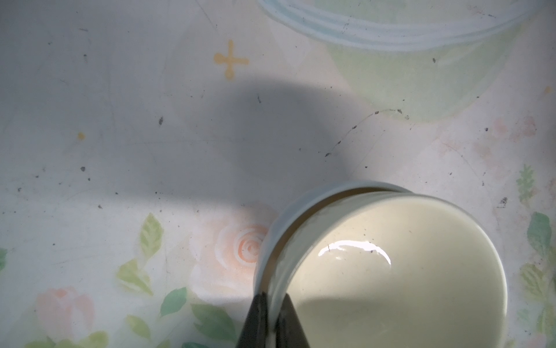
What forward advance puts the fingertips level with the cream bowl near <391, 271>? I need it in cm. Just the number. 2.5
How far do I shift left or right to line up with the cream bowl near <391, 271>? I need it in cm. right: 7.6
